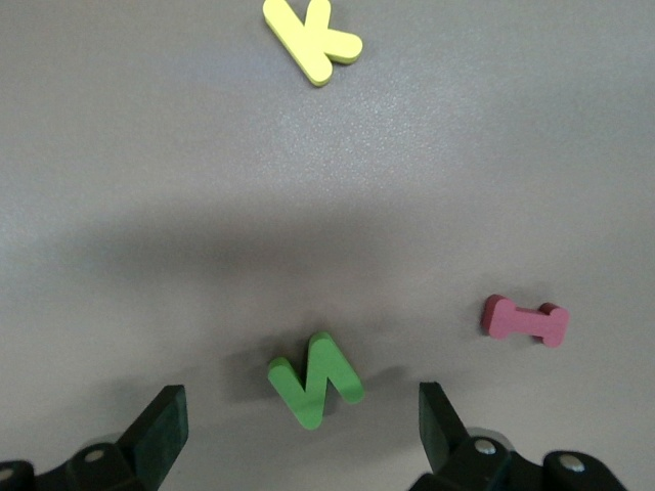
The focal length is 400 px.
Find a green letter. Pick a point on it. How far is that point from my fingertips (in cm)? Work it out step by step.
Where the fingertips would meet: pixel (303, 391), depth: about 16.4 cm
Green letter: pixel (314, 381), depth: about 15.7 cm
Ahead = object depth - fingertip depth = 15.7 - 16.4 = -0.7 cm
Right of the fingertips: about 0.5 cm
Down from the fingertips: about -0.7 cm
Distance = sqrt(ahead^2 + right^2 + down^2) = sqrt((-0.7)^2 + 0.5^2 + (-0.7)^2) = 1.1 cm
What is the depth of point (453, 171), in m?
0.154
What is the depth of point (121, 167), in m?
0.147
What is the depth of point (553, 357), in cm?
16.8
